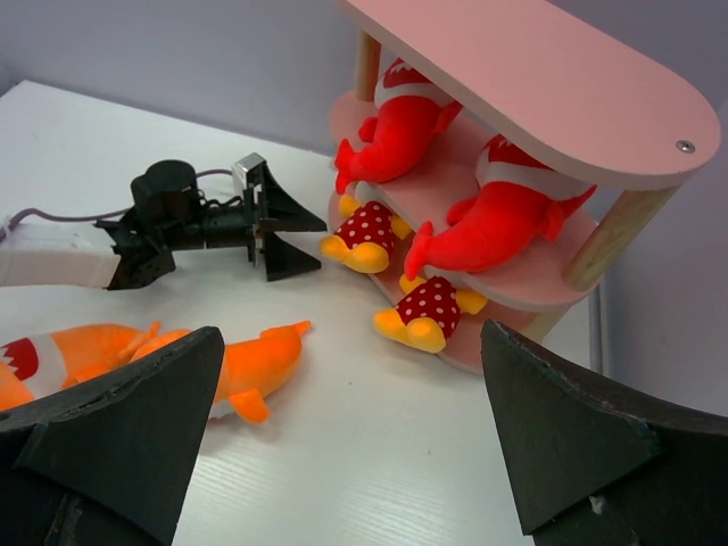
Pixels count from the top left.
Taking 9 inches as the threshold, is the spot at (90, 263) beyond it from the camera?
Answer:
Yes.
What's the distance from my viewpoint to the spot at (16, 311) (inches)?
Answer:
About 23.1 inches.
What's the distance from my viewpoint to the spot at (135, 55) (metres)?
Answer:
About 0.761 metres.
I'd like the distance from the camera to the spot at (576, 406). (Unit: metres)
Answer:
About 0.081 metres.
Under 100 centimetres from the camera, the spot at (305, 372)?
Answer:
Yes.
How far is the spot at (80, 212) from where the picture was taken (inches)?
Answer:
About 27.2 inches.
